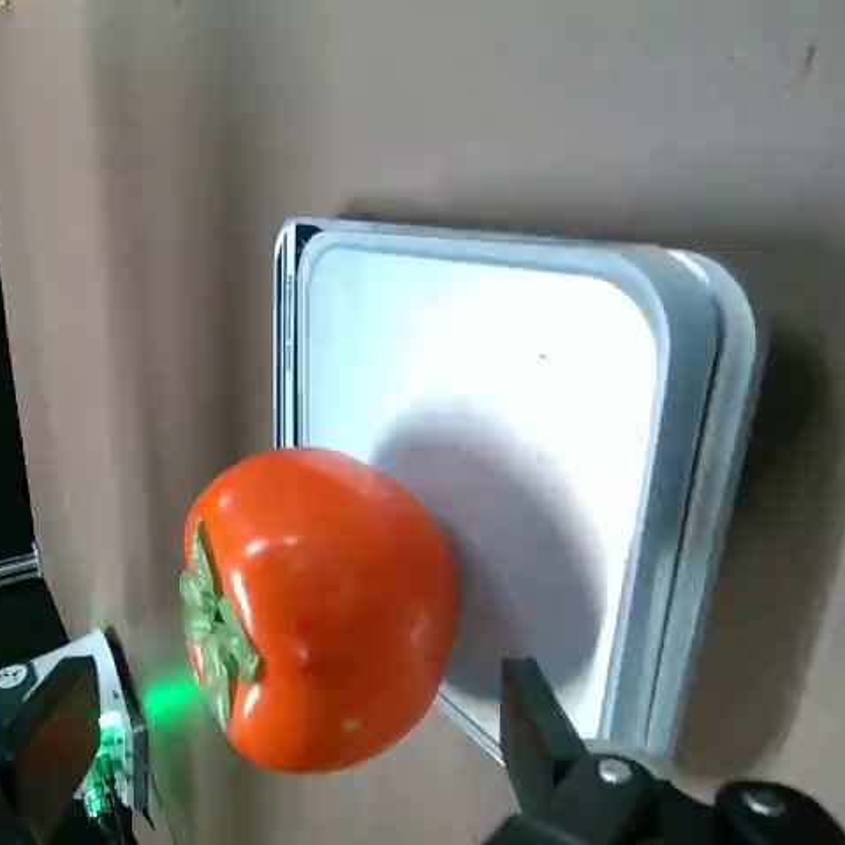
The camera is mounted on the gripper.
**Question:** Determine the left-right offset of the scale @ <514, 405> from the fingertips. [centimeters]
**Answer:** Probably 5.2 cm right.

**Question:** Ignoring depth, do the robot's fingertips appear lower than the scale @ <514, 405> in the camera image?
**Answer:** Yes.

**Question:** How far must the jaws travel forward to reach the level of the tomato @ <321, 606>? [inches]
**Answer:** Roughly 0.3 in.

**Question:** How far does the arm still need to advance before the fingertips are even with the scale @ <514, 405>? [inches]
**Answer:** 0.9 in forward.

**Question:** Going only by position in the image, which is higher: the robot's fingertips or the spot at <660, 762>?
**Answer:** The robot's fingertips are higher in the image.

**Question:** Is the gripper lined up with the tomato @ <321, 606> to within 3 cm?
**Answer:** Yes

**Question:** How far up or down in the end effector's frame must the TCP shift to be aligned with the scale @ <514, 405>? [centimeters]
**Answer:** It's 5.7 cm up in the gripper's frame.

